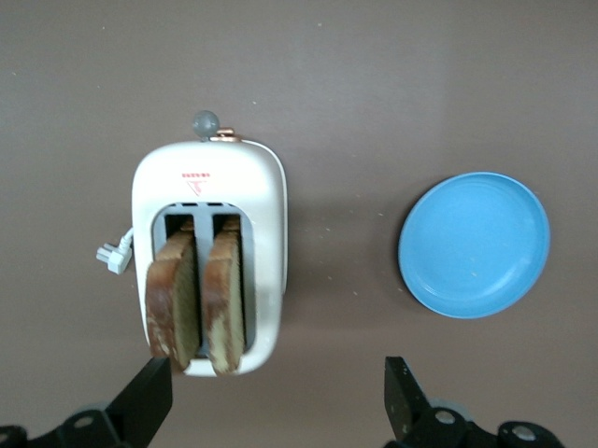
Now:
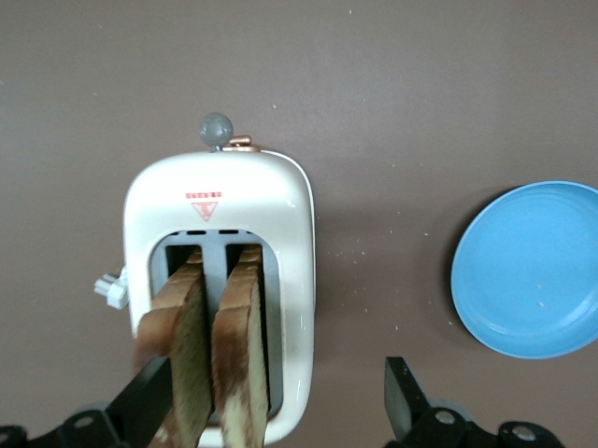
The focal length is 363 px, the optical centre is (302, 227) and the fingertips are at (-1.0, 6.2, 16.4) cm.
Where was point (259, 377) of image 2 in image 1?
[237, 316]
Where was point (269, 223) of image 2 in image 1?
[247, 198]
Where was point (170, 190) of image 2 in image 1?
[170, 171]
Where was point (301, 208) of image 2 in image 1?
[274, 188]
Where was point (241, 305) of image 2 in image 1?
[224, 258]
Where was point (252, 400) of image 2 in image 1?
[232, 330]
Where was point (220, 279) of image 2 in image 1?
[207, 241]
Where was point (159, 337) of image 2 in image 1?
[163, 278]
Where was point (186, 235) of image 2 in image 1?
[181, 206]
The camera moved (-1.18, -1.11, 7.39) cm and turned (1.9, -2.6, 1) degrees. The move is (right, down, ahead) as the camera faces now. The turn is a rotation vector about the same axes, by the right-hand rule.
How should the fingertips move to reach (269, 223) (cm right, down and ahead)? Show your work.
Match in image 1: (247, 198)
Lens distortion: small
With the camera's turn undone = (247, 198) rotated by (-1.9, 2.6, -1) degrees = (263, 211)
Parallax in y = 211 - 223 = -12 px
Pixels from centre = 211 - 227 = -16 px
Depth = (focal length * move down - pixels from centre * move ahead) / parallax = (363 * (-1.11) - (-16) * 7.39) / (-12) = (-402.93 - (-118.24)) / (-12) = -284.69 / (-12) = 23.7 cm
Right of the camera = (x - centre x) * depth / focal length = (269 - 302) * 23.7 / 363 = -2.2 cm
Down from the camera = (y - centre y) * depth / focal length = (223 - 227) * 23.7 / 363 = -0.3 cm
Offset = (right, down, depth) - fingertips = (-2.2, -0.3, 23.7) - (-1.0, 6.2, 16.4) = (-1.2, -6.5, 7.3) cm
Between the fingers? no
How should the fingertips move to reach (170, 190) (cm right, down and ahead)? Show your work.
Match in image 1: (170, 171)
Lens distortion: small
With the camera's turn undone = (170, 171) rotated by (-1.9, 2.6, -1) degrees = (188, 186)
Parallax in x = 188 - 170 = 18 px
Pixels from centre = 188 - 302 = -114 px
Depth = (focal length * move right - pixels from centre * move ahead) / parallax = (363 * (-1.18) - (-114) * 7.39) / 18 = (-428.34 - (-842.46)) / 18 = 414.12 / 18 = 23.0 cm
Right of the camera = (x - centre x) * depth / focal length = (170 - 302) * 23.0 / 363 = -8.4 cm
Down from the camera = (y - centre y) * depth / focal length = (190 - 227) * 23.0 / 363 = -2.3 cm
Offset = (right, down, depth) - fingertips = (-8.4, -2.3, 23.0) - (-1.0, 6.2, 16.4) = (-7.4, -8.5, 6.6) cm
Between the fingers? no
